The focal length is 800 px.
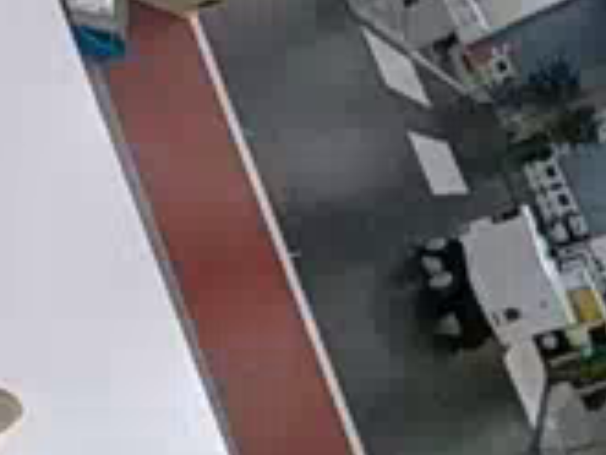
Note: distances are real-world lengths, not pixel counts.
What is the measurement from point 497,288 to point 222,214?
8.924 feet

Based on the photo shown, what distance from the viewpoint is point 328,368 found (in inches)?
121.92

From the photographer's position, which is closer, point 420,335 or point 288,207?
point 288,207

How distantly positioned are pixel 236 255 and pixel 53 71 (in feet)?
7.380

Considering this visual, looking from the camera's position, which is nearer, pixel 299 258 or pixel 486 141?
pixel 299 258

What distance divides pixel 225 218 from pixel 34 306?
2359 mm

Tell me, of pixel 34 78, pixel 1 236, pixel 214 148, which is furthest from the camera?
pixel 214 148

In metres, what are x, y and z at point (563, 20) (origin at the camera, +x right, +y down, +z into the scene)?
(4.235, -3.487, 14.174)

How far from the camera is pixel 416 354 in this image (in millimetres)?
4343

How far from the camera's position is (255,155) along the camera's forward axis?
127.40 inches

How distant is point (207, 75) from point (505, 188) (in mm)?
9312

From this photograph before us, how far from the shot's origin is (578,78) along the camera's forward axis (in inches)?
570.91

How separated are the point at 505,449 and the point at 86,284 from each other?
5.319 metres

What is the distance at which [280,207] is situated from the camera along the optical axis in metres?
3.286

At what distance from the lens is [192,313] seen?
2.256 m

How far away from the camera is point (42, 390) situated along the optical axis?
0.362 m

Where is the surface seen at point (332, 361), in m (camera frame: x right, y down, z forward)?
(0.093, 0.504, 3.151)

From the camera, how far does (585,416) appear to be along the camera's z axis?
865.6cm

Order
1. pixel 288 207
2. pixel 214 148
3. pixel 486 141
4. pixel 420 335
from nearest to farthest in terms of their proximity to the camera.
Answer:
1. pixel 214 148
2. pixel 288 207
3. pixel 420 335
4. pixel 486 141

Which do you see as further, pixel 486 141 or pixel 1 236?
pixel 486 141

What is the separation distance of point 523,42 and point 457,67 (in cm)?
243.1

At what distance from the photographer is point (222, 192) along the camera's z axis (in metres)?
2.772

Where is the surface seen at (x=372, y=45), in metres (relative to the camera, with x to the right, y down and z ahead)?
(0.570, -1.567, 7.016)
